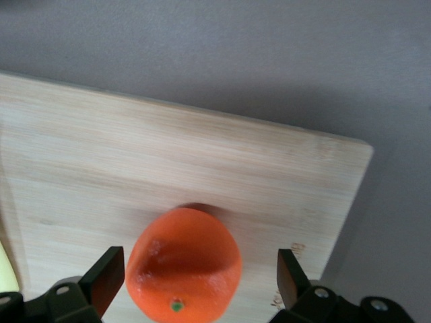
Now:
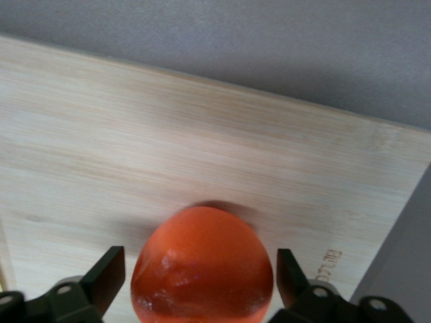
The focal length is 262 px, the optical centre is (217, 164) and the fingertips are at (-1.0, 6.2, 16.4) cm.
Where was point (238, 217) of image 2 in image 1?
[214, 216]
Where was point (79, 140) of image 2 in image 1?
[84, 156]
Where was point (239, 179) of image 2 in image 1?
[213, 185]
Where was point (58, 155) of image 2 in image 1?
[66, 169]
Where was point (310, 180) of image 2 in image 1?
[271, 184]
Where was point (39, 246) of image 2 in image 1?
[50, 246]
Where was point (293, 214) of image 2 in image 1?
[259, 213]
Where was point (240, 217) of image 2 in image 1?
[216, 216]
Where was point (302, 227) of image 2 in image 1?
[268, 223]
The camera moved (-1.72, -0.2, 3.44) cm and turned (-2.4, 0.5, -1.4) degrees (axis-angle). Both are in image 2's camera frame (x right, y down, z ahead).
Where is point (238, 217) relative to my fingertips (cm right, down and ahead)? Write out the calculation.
In image 1: (214, 216)
Lens distortion: small
Corrected for the turn = (214, 216) rotated by (2.4, -0.5, 1.4) degrees = (211, 205)
Disparity in x = 211 - 238 = -27 px
Pixels from centre = 211 - 217 = -6 px
Depth = (focal length × move right - pixels from centre × move ahead) / disparity = (262 × (-1.72) - (-6) × 3.44) / (-27) = (-450.64 - (-20.64)) / (-27) = -430 / (-27) = 15.9 cm
Right of the camera = (x - centre x) × depth / focal length = (238 - 217) × 15.9 / 262 = 1.3 cm
Down from the camera = (y - centre y) × depth / focal length = (217 - 164) × 15.9 / 262 = 3.2 cm
Offset = (right, down, depth) - fingertips = (1.3, 3.2, 15.9) - (-1.0, 6.2, 16.4) = (2.3, -3.0, -0.5) cm
If I closed now, would that point be between the fingertips? no
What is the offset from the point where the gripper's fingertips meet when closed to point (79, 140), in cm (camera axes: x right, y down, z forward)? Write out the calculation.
In image 1: (84, 156)
Lens distortion: small
Corrected for the turn = (84, 156) rotated by (2.4, -0.5, 1.4) degrees = (81, 142)
Disparity in x = 81 - 79 = 2 px, too small to triangulate
Depth ≈ 14.6 cm
Right of the camera = (x - centre x) × depth / focal length = (79 - 217) × 14.6 / 262 = -7.7 cm
Down from the camera = (y - centre y) × depth / focal length = (140 - 164) × 14.6 / 262 = -1.3 cm
Offset = (right, down, depth) - fingertips = (-7.7, -1.3, 14.6) - (-1.0, 6.2, 16.4) = (-6.7, -7.5, -1.8) cm
If I closed now, would that point be between the fingertips? no
